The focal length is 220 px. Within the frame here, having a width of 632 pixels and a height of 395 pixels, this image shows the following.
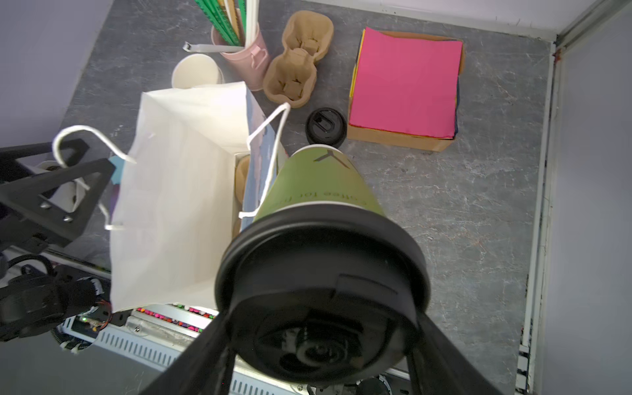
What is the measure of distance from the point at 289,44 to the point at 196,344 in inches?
21.64

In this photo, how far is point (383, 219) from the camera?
7.9 centimetres

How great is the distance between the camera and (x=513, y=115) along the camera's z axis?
1.566 ft

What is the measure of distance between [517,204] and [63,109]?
3.555 ft

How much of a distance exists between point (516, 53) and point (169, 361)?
967 millimetres

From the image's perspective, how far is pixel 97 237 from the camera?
49.9 centimetres

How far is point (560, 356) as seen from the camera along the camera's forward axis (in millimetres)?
402

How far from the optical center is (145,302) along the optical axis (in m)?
0.244

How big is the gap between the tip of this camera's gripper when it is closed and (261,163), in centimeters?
18.4

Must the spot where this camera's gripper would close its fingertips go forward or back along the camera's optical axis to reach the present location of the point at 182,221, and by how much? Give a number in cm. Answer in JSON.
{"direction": "forward", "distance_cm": 21.0}

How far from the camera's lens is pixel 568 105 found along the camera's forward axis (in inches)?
18.40

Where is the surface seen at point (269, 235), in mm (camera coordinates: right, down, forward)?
(-17, 14, 74)

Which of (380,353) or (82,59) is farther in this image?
(82,59)

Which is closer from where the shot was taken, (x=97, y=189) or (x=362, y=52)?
(x=97, y=189)

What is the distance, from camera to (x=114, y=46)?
585 mm

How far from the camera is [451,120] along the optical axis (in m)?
0.426

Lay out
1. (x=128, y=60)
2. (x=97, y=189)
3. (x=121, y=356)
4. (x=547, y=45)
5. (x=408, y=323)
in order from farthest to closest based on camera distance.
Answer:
(x=128, y=60) → (x=547, y=45) → (x=121, y=356) → (x=97, y=189) → (x=408, y=323)

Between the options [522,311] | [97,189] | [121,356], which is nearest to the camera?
[97,189]

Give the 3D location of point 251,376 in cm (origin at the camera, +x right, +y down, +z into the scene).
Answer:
(-13.0, 33.3, 42.3)

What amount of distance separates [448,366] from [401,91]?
47.4 centimetres

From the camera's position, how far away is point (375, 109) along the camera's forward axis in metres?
0.447

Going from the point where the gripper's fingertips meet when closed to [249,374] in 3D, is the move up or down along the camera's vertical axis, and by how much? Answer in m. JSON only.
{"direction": "down", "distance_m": 0.280}

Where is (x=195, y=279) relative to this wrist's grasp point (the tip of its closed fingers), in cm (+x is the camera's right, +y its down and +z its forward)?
(-17.8, 7.1, 22.4)

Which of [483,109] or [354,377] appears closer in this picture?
[354,377]

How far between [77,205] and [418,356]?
1.082ft

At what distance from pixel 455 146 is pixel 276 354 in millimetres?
518

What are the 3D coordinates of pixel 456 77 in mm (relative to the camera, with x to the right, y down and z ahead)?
(276, -212, 446)
